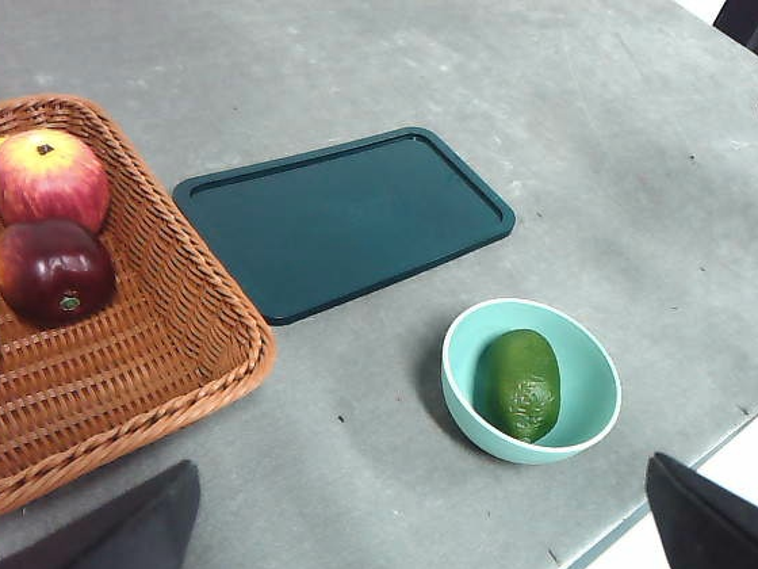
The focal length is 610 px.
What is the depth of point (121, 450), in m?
0.303
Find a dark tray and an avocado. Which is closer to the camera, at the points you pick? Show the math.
Dark tray: at (341, 218), depth ≈ 51.8 cm
Avocado: at (524, 384), depth ≈ 39.7 cm
Depths: 39.7 < 51.8
Closer to the camera: avocado
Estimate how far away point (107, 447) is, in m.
0.300
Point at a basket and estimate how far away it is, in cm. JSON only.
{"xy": [160, 352], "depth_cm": 39.4}
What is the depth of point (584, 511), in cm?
40.2
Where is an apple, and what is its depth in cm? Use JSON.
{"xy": [49, 178], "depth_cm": 38.2}
